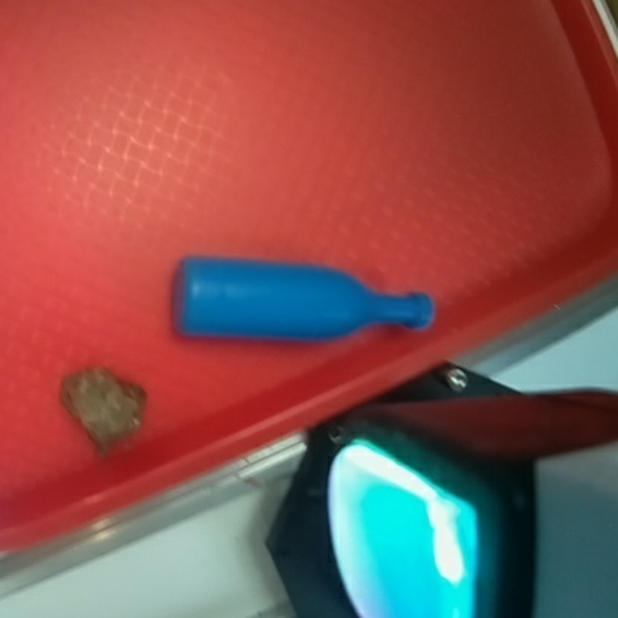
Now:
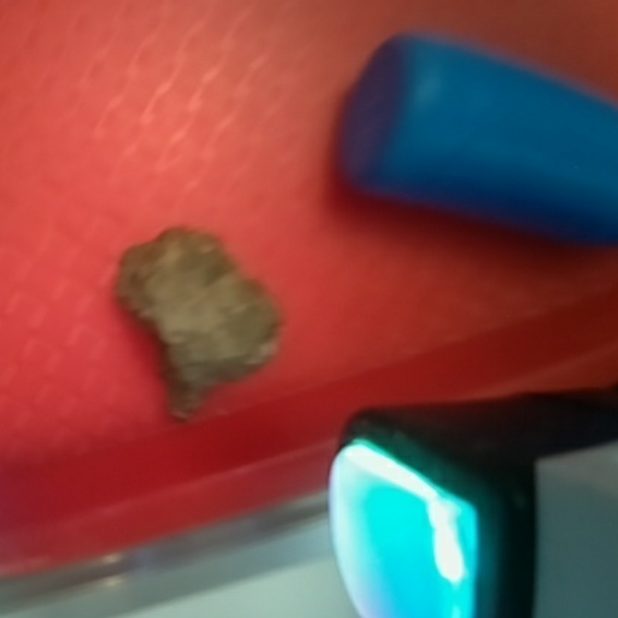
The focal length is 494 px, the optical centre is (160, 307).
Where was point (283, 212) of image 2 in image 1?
[146, 344]
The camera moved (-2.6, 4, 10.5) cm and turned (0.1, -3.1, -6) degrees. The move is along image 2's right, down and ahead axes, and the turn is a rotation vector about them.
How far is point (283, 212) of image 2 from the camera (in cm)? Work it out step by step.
Match in image 1: (146, 344)
Lens distortion: small
Without the rotation = (146, 344) rotated by (-0.1, 3.1, 6) degrees = (169, 345)
Shift in y = 345 - 212 = 133 px
Pixels from centre = 345 - 307 = 38 px
Depth = (focal length * move down - pixels from centre * move ahead) / shift = (494 * 4 - 38 * 10.5) / 133 = (1976 - 399) / 133 = 1577 / 133 = 11.9 cm
